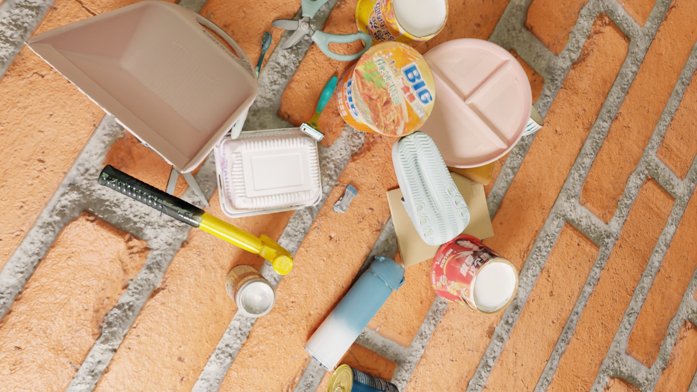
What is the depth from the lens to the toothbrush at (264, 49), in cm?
78.5
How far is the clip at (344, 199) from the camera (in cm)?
87.7
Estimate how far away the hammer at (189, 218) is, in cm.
74.4
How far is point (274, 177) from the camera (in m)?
0.774
